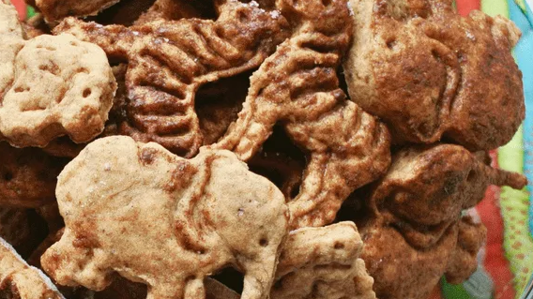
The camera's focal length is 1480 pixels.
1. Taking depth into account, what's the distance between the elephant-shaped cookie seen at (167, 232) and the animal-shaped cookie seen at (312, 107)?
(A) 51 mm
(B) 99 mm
(A) 51 mm
